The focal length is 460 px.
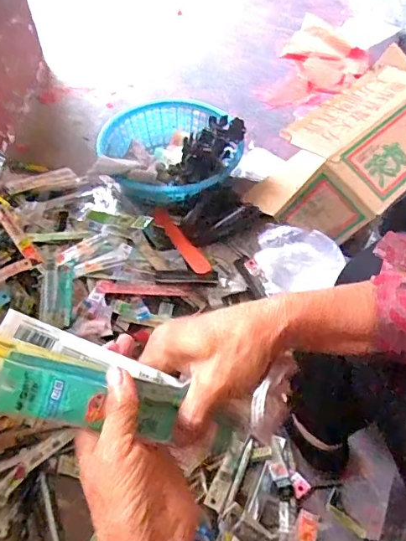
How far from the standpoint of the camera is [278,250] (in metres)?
0.878

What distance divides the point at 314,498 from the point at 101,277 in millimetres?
510

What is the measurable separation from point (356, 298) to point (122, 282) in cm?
61.0

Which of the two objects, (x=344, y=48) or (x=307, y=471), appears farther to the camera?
(x=344, y=48)

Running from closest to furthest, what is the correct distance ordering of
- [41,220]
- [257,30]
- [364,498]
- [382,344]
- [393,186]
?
[382,344] → [364,498] → [393,186] → [41,220] → [257,30]

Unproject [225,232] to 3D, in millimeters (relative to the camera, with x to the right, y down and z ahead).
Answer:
(44, -76, 924)

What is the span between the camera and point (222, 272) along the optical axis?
91.2 cm

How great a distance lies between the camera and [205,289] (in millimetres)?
891

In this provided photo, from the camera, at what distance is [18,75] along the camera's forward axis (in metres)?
1.248

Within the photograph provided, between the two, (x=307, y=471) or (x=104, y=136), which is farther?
(x=104, y=136)

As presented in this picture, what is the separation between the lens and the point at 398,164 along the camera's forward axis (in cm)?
79.6

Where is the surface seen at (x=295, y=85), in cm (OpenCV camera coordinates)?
(26.0, -52.0, 129.8)

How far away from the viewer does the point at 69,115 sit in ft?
4.187

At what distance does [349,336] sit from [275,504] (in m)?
0.451

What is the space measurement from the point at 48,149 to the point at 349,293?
3.833ft

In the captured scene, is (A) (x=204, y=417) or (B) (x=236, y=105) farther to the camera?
(B) (x=236, y=105)

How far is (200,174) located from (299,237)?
24.8cm

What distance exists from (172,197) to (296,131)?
29.7cm

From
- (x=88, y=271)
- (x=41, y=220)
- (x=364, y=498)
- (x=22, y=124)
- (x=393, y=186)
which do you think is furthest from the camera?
(x=22, y=124)

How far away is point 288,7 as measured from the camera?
5.966 feet

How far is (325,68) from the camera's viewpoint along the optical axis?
1.347m

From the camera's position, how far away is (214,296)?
88.9 cm

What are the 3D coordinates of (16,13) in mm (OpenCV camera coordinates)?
(-497, -685, 1214)
